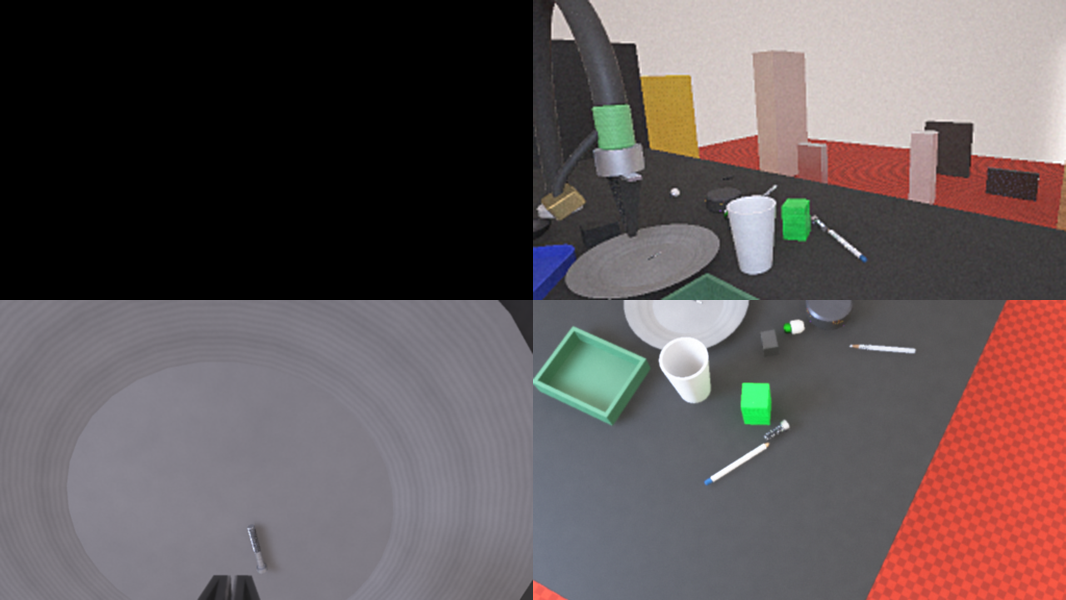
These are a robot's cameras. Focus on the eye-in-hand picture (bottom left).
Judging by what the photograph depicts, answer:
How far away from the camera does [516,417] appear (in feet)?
0.357

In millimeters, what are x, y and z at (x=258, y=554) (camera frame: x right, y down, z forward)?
(-3, 43, 149)

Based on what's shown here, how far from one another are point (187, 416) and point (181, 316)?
0.034 m

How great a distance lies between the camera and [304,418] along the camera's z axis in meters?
0.127

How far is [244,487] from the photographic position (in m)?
0.140

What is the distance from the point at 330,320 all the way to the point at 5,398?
0.354 feet

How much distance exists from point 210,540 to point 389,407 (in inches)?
3.50

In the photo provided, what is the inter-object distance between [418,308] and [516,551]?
0.095m

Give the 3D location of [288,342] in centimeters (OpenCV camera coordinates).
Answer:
(0.7, -3.4, 11.2)

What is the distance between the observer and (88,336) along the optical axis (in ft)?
0.365

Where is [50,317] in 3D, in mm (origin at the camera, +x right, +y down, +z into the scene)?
(-64, -39, 106)

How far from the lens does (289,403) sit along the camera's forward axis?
0.125 meters

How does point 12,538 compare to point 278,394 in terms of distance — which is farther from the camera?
point 12,538

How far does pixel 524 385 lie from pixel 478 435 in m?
0.020

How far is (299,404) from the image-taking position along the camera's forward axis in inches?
4.91

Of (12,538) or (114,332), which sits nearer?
(114,332)

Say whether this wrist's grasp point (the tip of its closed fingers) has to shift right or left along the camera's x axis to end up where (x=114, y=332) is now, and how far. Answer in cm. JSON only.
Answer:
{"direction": "left", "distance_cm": 3.9}

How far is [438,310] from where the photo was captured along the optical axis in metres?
0.098

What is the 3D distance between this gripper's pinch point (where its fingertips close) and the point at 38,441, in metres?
0.092

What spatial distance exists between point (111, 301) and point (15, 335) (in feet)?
0.103

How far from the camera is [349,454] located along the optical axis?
0.132 meters

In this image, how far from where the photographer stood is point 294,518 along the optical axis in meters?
0.145

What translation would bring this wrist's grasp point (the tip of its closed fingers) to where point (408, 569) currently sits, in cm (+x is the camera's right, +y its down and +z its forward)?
(6.7, 1.3, 5.7)

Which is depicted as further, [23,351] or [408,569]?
[408,569]
